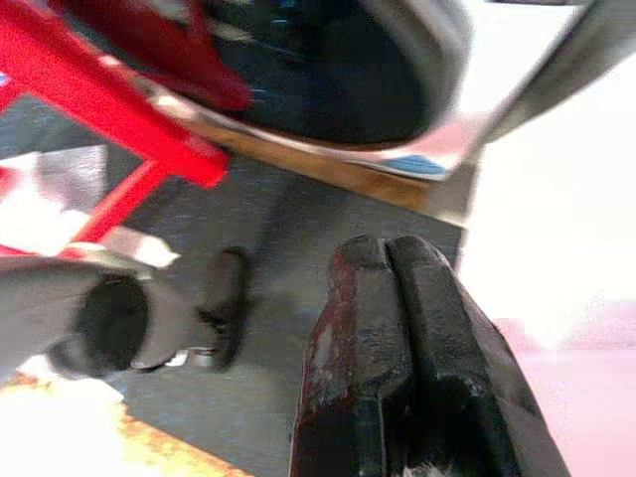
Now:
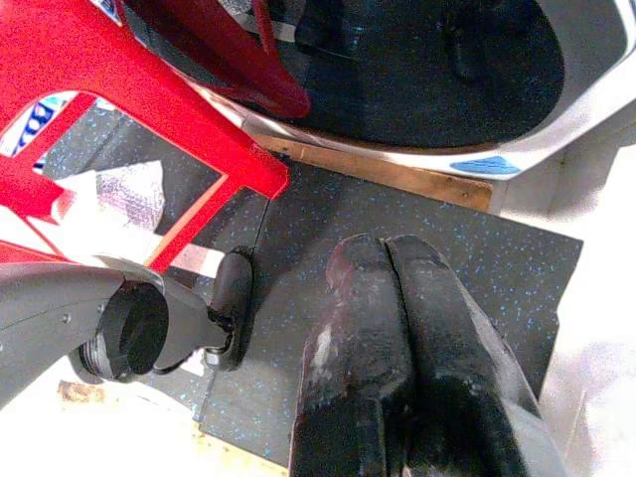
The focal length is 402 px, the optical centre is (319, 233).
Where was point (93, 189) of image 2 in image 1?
[34, 171]
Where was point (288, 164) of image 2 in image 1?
[225, 155]
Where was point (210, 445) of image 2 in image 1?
[139, 429]
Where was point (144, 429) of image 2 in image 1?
[74, 412]
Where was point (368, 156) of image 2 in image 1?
[302, 150]
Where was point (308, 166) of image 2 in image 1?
[246, 158]
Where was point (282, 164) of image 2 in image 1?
[220, 154]
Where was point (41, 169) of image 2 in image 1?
out of view
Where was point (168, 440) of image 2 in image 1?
[97, 424]
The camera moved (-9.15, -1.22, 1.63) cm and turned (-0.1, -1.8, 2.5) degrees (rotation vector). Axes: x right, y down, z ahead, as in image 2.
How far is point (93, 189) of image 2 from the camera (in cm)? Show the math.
In image 1: (34, 171)
Lens distortion: small
With the camera's turn undone = (34, 171) rotated by (0.1, 1.8, -2.5) degrees = (50, 184)
Disparity in x = 50 − 93 = -43 px
Pixels from centre = 50 − 319 = -269 px
Depth = (focal length × move right − pixels from centre × move ahead) ÷ disparity = (402 × (-9.15) − (-269) × 1.63) ÷ (-43) = (-3678.3 − (-438.47)) ÷ (-43) = -3239.83 ÷ (-43) = 75.3 cm
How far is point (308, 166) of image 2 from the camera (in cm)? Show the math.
In image 1: (246, 158)
Lens distortion: small
With the camera's turn undone = (246, 158) rotated by (0.1, 1.8, -2.5) degrees = (256, 161)
Disparity in x = 256 − 308 = -52 px
Pixels from centre = 256 − 319 = -63 px
Depth = (focal length × move right − pixels from centre × move ahead) ÷ disparity = (402 × (-9.15) − (-63) × 1.63) ÷ (-52) = (-3678.3 − (-102.69)) ÷ (-52) = -3575.61 ÷ (-52) = 68.8 cm
